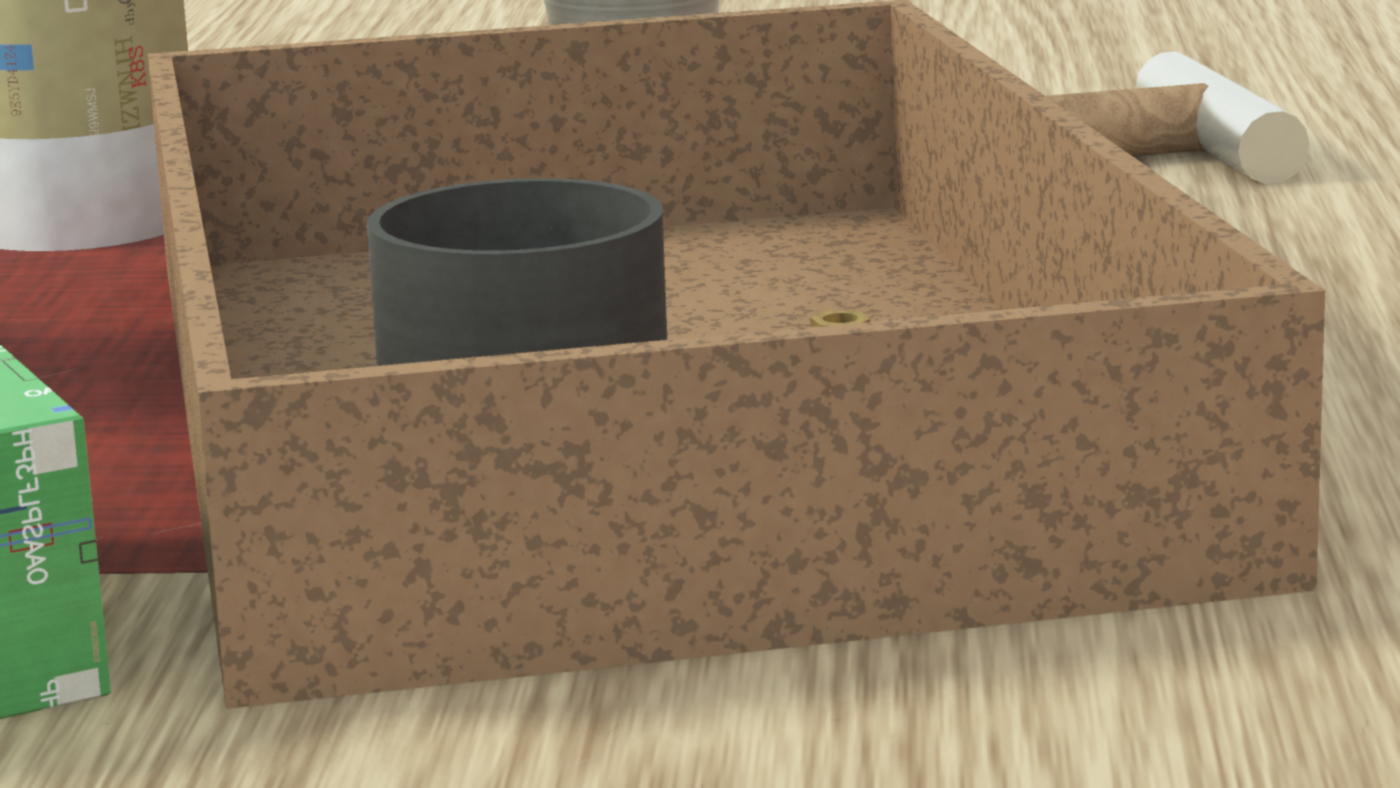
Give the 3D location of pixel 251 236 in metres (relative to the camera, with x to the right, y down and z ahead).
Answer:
(-0.151, -0.053, 1.053)

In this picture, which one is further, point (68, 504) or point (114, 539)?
point (114, 539)

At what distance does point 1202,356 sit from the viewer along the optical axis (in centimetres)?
72.5

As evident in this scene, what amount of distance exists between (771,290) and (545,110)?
0.12m

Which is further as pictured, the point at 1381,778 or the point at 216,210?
the point at 216,210

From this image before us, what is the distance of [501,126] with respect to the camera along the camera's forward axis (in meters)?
1.06

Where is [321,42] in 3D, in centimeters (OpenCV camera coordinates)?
(-12.7, -11.8, 104.4)

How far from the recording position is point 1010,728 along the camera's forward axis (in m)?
0.68

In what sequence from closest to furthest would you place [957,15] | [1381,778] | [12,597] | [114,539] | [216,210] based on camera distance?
[1381,778], [12,597], [114,539], [216,210], [957,15]

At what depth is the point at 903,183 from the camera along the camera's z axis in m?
1.08

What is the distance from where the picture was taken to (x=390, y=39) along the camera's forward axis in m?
1.04

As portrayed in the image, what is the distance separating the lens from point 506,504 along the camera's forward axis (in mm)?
702

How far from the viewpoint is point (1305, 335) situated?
0.73 m

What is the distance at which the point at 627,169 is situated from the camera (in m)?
1.07

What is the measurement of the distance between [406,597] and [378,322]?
0.09 metres

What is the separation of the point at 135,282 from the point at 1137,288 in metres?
0.37

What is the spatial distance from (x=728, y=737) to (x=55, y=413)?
16.6 centimetres

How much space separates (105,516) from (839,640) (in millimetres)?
216

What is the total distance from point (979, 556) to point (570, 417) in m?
0.10

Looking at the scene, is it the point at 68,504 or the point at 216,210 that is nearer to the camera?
the point at 68,504

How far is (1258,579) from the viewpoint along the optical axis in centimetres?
74.5

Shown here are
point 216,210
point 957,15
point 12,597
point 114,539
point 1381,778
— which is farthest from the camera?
point 957,15

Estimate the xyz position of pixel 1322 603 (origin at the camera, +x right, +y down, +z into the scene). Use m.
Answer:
(0.148, 0.050, 0.743)
